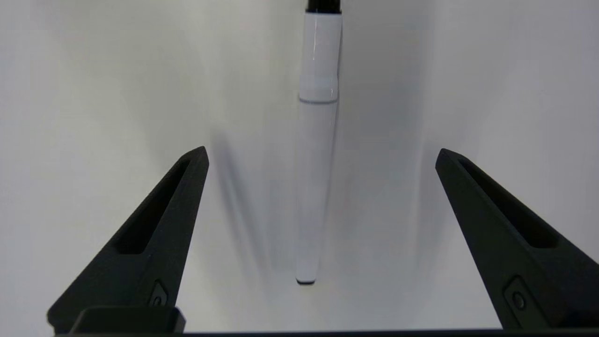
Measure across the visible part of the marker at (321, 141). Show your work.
Actual size ≈ 1.7 cm
Edge pixels: (298, 140), (334, 142)
Size in pixels = sqrt((334 - 298)^2 + (142 - 140)^2) = 36 px
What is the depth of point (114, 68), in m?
0.129
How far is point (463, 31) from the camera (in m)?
0.121
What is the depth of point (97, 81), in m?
0.132
